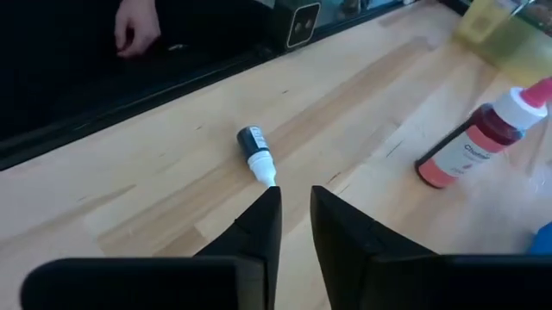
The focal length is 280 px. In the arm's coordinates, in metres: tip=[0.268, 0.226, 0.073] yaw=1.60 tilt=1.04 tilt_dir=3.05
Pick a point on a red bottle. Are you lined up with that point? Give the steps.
Red bottle: pixel (495, 127)
Spot straight below the gripper: (263, 267)
Error right in the image ≈ 0.150 m
Error up in the image ≈ 0.083 m
Image right, in the arm's axes = (cos(yaw), sin(yaw)) = (cos(1.60), sin(1.60)) = (-0.029, 1.000)
Image up, in the arm's axes = (-sin(yaw), cos(yaw)) = (-1.000, -0.029)
Move = error right · image right + error up · image up = 0.150 · (-0.029, 1.000) + 0.083 · (-1.000, -0.029) = (-0.087, 0.148) m
Goal = tip + move = (0.268, 0.226) + (-0.087, 0.148) = (0.181, 0.374) m
Distance to move = √((-0.087)² + 0.148²) = 0.172 m
Lined up (within 0.02 m)? 0.172 ≥ 0.02, so no
